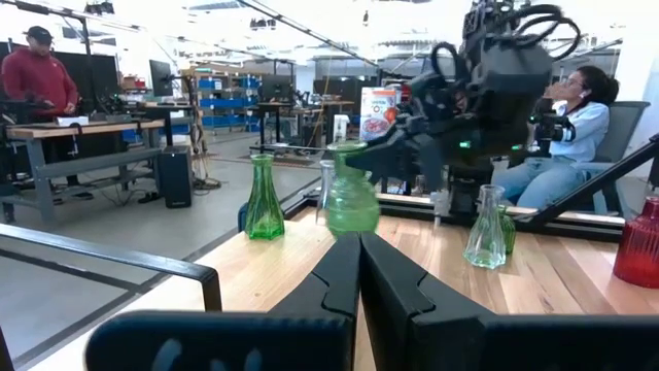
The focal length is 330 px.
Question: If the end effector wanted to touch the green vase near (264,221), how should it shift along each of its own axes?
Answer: left 0.118 m; down 0.172 m; forward 0.381 m

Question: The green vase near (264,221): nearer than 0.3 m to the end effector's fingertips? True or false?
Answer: false

